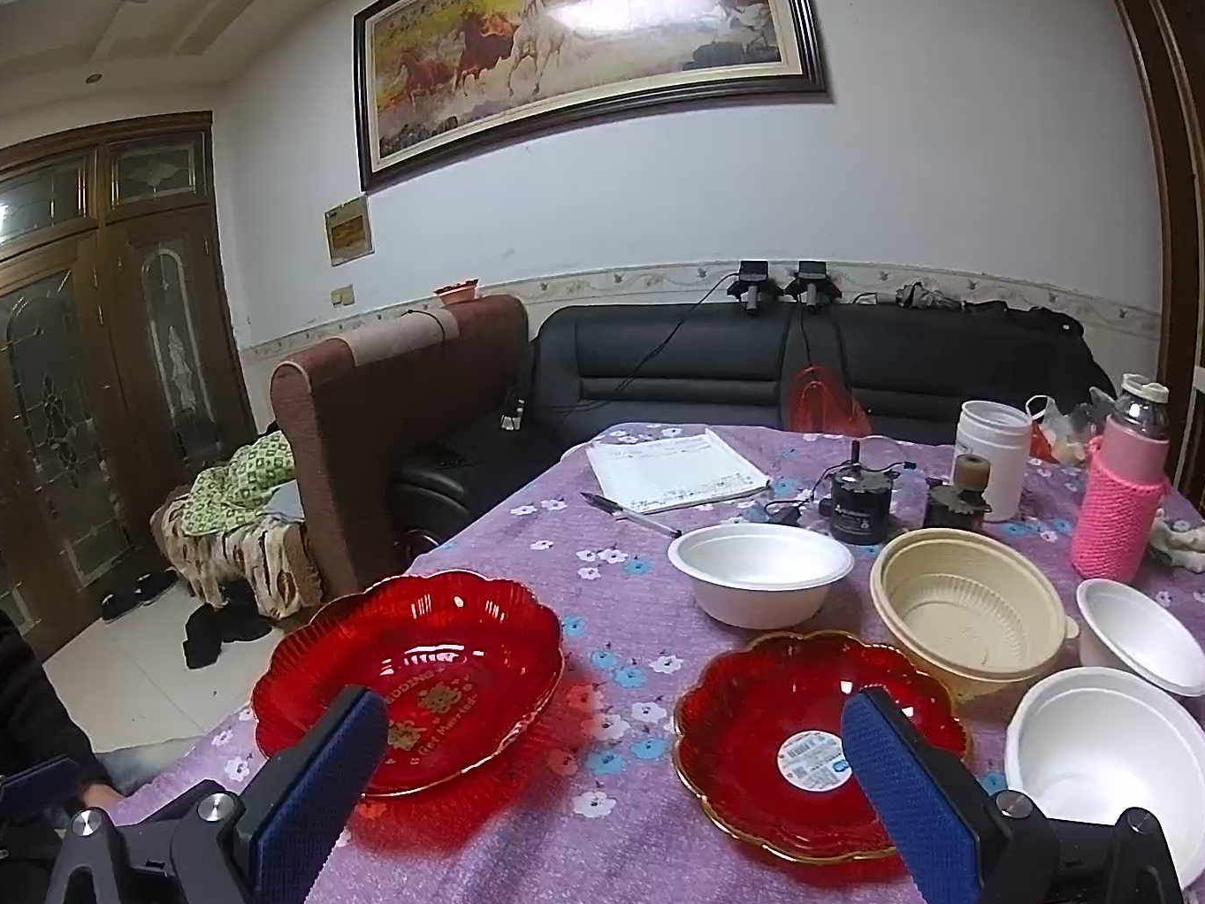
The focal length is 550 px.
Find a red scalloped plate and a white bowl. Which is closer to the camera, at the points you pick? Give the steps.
Red scalloped plate: pixel (763, 762), depth ≈ 27.0 cm
White bowl: pixel (797, 563), depth ≈ 40.0 cm
Compare the depths: 27.0 < 40.0
Answer: red scalloped plate
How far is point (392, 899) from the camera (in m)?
0.20
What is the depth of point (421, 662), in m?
0.37
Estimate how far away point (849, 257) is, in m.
1.42
